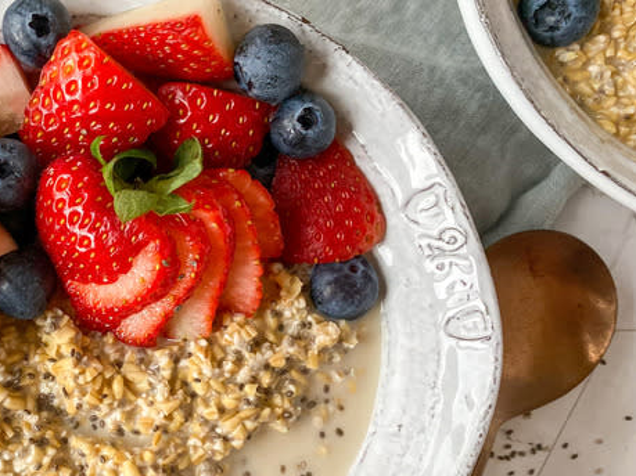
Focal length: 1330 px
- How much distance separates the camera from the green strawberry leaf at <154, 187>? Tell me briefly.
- Estimated at 25.8 cm.
